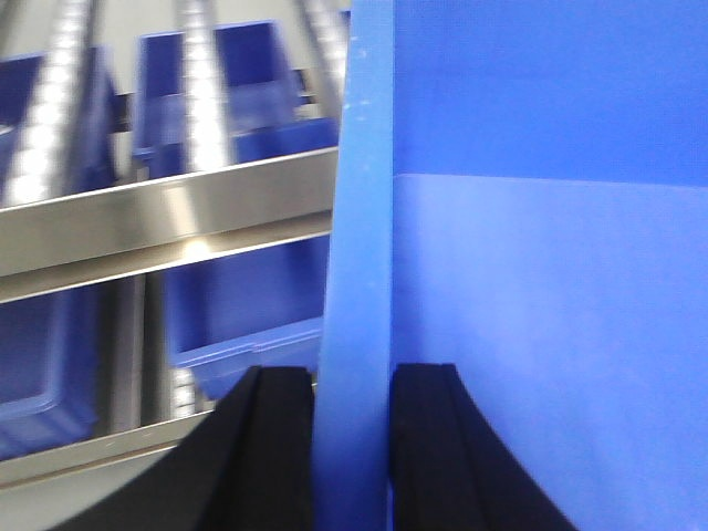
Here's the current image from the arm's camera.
Find the depth of pixel 500,187.
=> 33.3 centimetres
Tell which is farther away: pixel 533,512 or pixel 47,201.
=> pixel 47,201
Length of the straight line joining pixel 533,512 and pixel 589,142?
=> 26.7 centimetres
Could you estimate how far pixel 455,357 is from the camera?
=> 28.9 centimetres
What's the distance to pixel 589,142 from the camera position?
=> 29.6 centimetres
Check whether pixel 445,493 lies at a greater depth than pixel 672,32. Yes or no?
=> no
